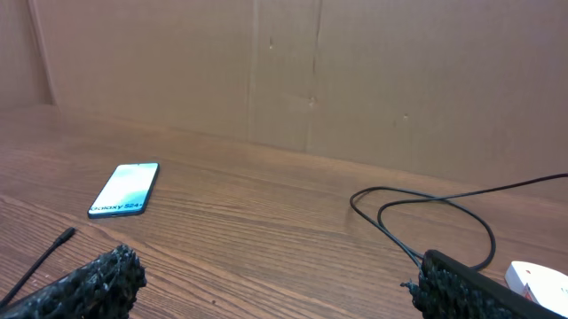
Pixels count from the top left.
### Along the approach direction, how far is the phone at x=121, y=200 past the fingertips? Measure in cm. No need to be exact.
~29 centimetres.

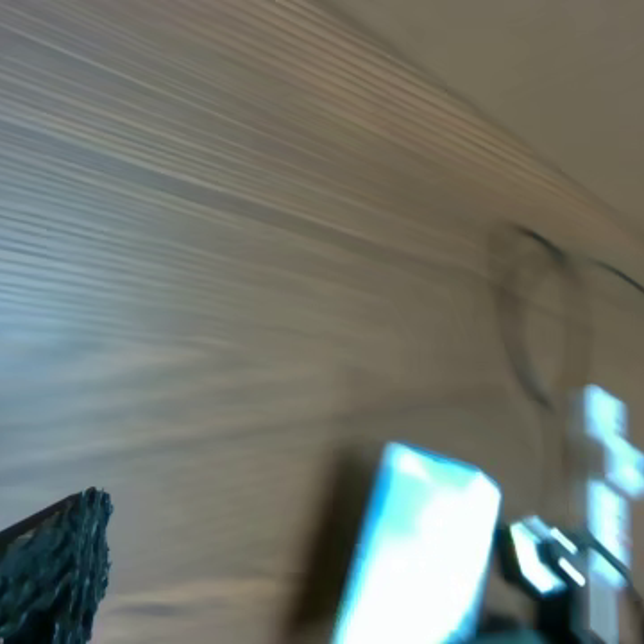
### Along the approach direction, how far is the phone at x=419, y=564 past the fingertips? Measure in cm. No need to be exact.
~17 centimetres.

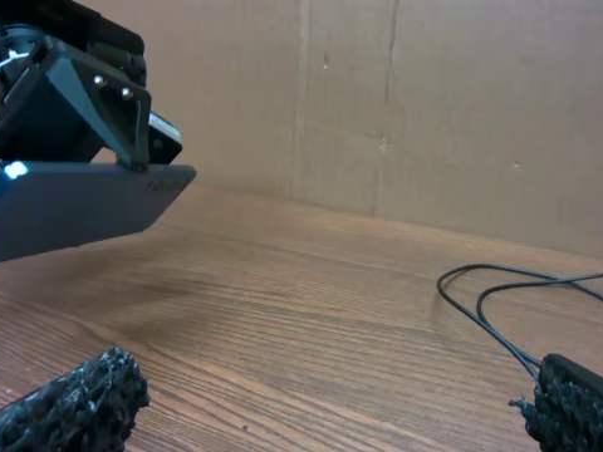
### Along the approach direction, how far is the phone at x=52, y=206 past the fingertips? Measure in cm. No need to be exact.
~15 centimetres.

